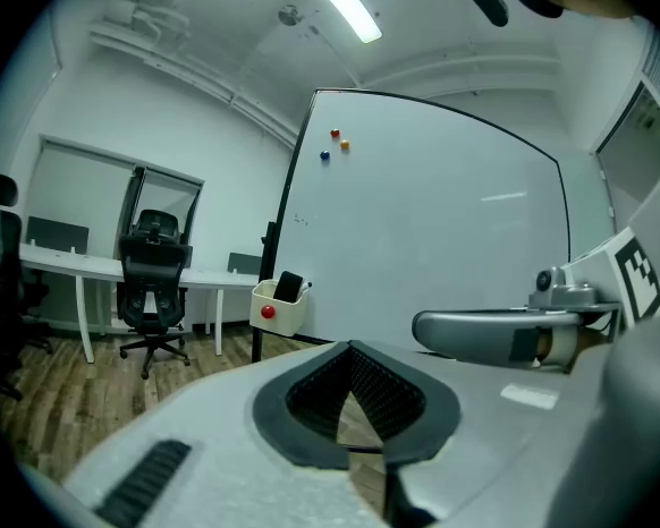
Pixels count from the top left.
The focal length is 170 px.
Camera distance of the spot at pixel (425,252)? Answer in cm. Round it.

43 centimeters

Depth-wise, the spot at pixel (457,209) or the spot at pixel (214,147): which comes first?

the spot at pixel (457,209)

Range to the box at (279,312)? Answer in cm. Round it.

38 centimeters

